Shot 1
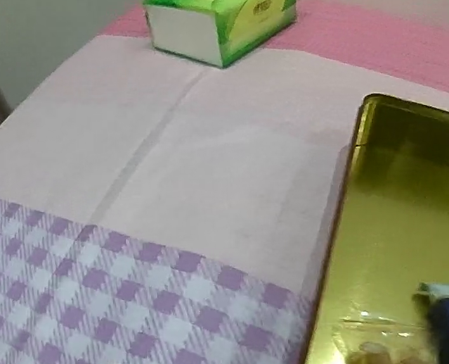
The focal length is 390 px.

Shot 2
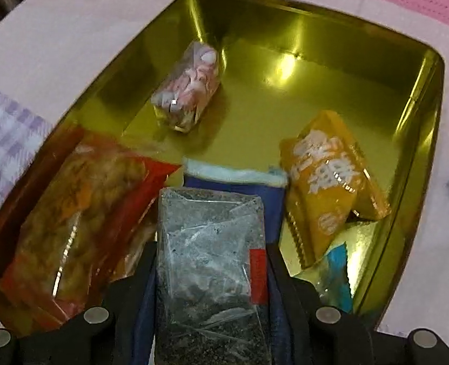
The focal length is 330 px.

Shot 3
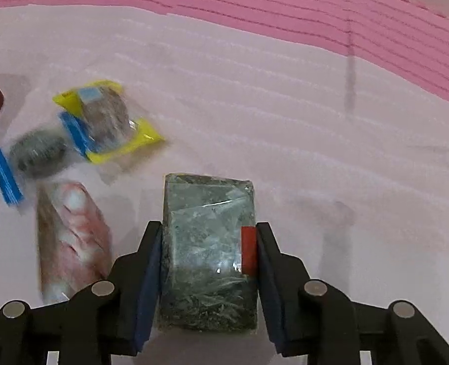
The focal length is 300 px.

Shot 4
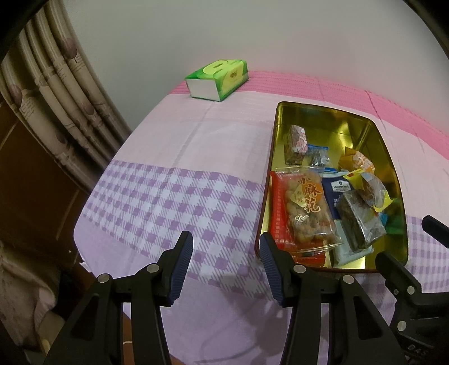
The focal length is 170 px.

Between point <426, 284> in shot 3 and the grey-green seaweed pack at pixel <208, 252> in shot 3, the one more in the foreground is the grey-green seaweed pack at pixel <208, 252> in shot 3.
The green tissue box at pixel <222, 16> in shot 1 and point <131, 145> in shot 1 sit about 5.5 inches from each other.
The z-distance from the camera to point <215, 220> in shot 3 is 4.1 inches.
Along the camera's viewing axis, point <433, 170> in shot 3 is 6.3 inches out.
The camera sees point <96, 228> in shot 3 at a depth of 4.2 inches.
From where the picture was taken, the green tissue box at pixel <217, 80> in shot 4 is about 12.1 inches away.
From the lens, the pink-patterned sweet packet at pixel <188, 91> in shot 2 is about 7.2 inches away.
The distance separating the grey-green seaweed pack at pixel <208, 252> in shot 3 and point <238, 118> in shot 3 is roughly 3.5 inches.
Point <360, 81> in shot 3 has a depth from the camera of 7.4 inches.
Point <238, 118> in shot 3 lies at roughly 6.5 inches from the camera.
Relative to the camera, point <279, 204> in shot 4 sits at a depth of 6.1 inches.
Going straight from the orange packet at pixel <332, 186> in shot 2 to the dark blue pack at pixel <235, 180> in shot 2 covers 2.0 inches.
